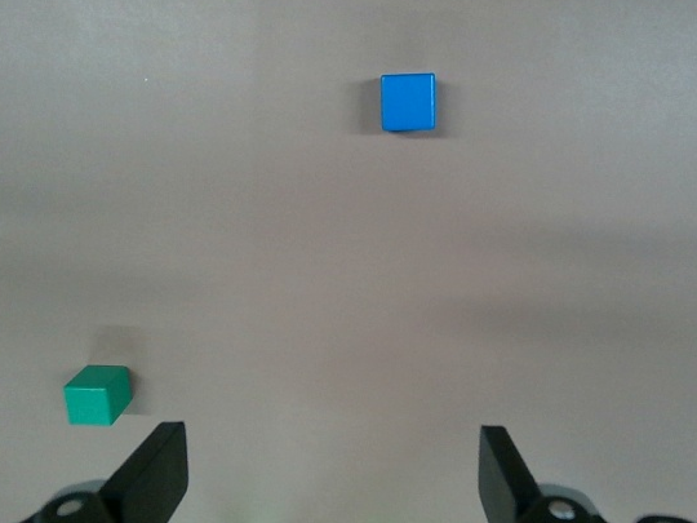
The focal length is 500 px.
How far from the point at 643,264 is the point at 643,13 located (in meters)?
0.26

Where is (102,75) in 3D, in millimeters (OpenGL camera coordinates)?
(-246, 187, -507)

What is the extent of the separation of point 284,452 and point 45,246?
0.37 m

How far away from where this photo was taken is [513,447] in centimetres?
12.9

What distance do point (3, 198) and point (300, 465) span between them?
0.46 meters

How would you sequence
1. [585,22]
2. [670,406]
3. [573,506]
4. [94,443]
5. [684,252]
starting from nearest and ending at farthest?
[573,506]
[585,22]
[684,252]
[670,406]
[94,443]

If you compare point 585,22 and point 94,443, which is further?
point 94,443

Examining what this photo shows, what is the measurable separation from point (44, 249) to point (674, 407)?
76.0 centimetres

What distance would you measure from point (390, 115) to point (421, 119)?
0.094 ft

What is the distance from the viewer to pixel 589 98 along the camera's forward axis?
0.49 meters

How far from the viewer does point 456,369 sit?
0.59m

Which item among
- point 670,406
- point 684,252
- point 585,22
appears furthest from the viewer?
point 670,406

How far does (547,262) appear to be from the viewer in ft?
1.78

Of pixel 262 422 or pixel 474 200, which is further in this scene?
pixel 262 422

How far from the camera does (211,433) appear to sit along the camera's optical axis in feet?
2.07

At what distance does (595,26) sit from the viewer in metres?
0.47

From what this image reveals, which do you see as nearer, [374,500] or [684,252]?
[684,252]

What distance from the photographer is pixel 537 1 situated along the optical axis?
1.528 ft

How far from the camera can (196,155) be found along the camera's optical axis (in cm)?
52.7

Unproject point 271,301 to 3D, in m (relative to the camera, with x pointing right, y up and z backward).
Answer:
(-0.087, -0.045, -0.573)

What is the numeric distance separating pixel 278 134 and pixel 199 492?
47.1cm

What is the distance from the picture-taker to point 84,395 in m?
0.56

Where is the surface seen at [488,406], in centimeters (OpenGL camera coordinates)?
(17.0, -17.6, -60.0)
